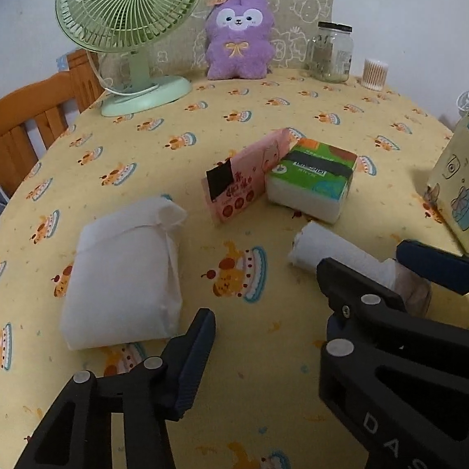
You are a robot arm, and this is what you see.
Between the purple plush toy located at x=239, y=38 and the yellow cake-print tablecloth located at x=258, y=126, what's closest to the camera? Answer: The yellow cake-print tablecloth
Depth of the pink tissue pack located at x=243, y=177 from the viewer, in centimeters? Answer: ~16.1 cm
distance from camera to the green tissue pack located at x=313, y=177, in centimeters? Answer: ~16.5 cm
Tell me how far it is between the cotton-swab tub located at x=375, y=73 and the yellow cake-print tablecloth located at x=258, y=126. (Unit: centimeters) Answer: ~38.3 cm
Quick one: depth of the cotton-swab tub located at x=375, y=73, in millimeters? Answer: ~426 mm
